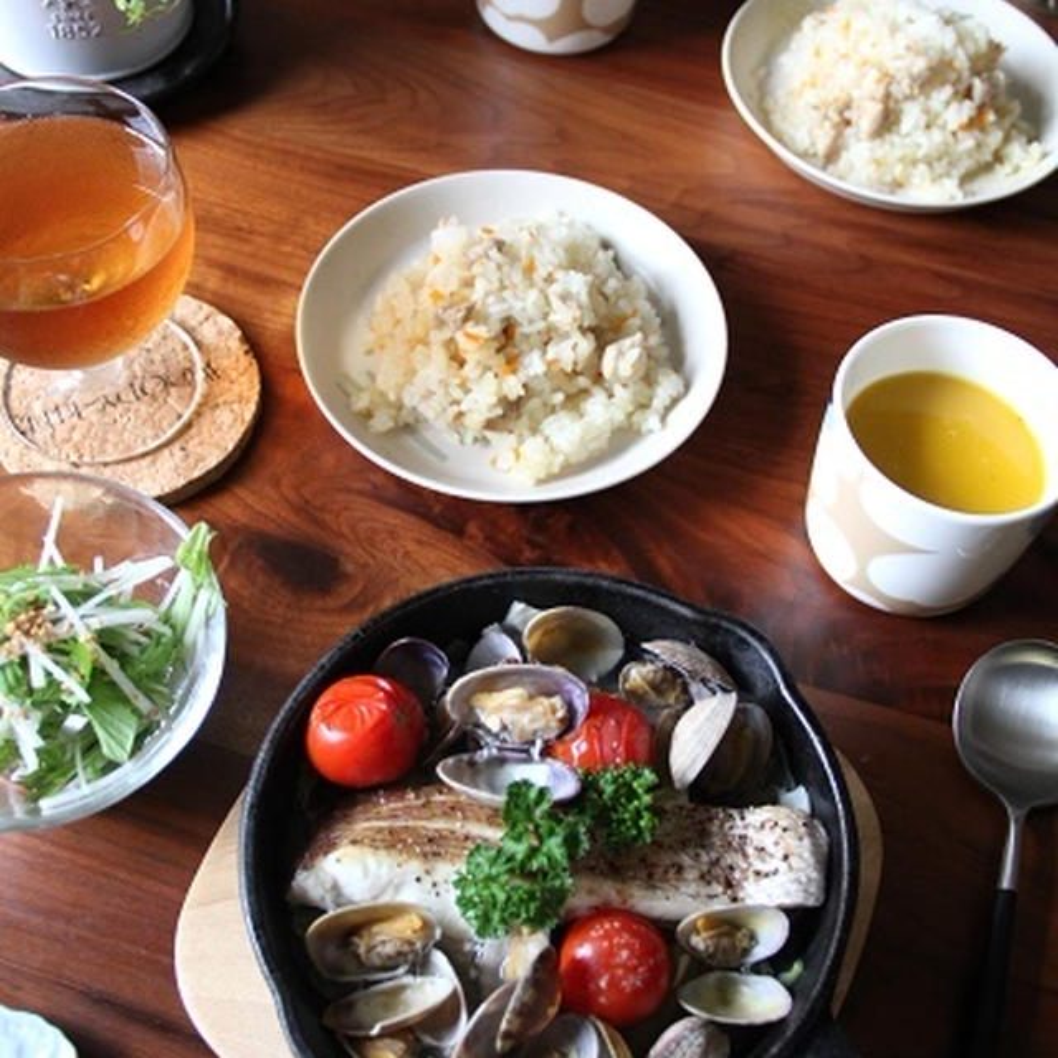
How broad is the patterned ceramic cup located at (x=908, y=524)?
around 3.1 inches
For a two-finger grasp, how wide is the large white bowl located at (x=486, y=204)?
around 6.1 inches
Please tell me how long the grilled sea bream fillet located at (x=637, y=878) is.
around 5.9 inches
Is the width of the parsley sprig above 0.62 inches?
yes
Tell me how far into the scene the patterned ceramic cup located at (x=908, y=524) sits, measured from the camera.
around 26.7 inches
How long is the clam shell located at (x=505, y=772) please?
around 1.7 inches
